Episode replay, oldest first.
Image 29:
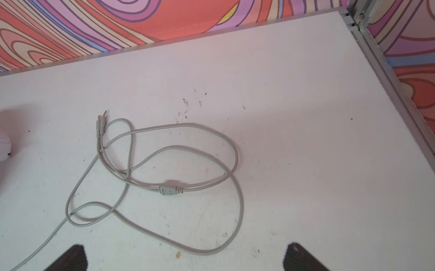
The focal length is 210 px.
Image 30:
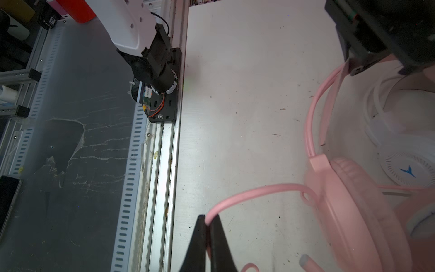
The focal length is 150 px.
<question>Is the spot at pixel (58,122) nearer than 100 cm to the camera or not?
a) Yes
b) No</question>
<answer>a</answer>
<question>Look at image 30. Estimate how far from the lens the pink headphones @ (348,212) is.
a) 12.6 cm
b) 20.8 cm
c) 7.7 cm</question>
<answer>a</answer>
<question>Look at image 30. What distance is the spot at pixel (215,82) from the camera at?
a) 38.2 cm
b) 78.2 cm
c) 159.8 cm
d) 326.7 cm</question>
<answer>a</answer>
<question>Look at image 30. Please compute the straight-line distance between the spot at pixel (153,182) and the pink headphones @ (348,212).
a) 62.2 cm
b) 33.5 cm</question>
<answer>b</answer>
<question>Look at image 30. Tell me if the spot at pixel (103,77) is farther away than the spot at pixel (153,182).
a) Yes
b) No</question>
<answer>a</answer>
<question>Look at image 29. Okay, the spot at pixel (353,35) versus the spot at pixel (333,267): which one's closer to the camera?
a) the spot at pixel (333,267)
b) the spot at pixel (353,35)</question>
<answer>a</answer>
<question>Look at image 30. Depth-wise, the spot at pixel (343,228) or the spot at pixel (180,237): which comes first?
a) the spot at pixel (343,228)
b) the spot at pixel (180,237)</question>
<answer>a</answer>
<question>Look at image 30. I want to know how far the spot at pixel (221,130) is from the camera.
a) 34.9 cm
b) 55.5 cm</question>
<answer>a</answer>
